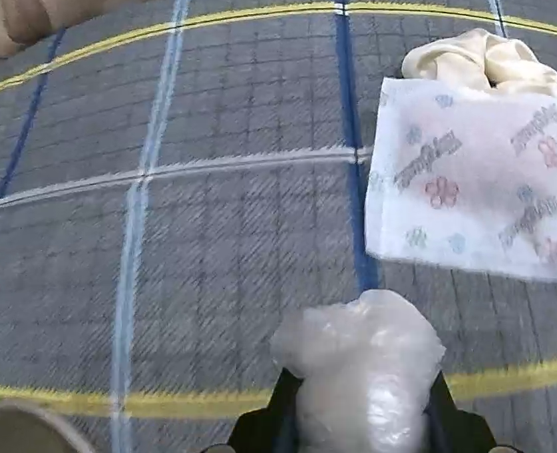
Identify whichever of the spot at (308, 5) and the spot at (44, 298) lies farther from the camera.
Answer: the spot at (308, 5)
I want to know how far the spot at (90, 290) is from the camera.
Answer: 0.170 metres
The spot at (301, 388) nearer to the lens than the spot at (32, 210)?
Answer: yep
The spot at (514, 46) closer than 0.074 metres to the lens?
Answer: nope
how far is it the spot at (44, 298) to the spot at (32, 210)
Answer: 0.054 metres
how about the spot at (322, 188), is it farther than 0.1 metres from the camera
Answer: yep
What's the length of the vector from the spot at (301, 388) to the spot at (90, 290)?
Answer: 0.114 metres
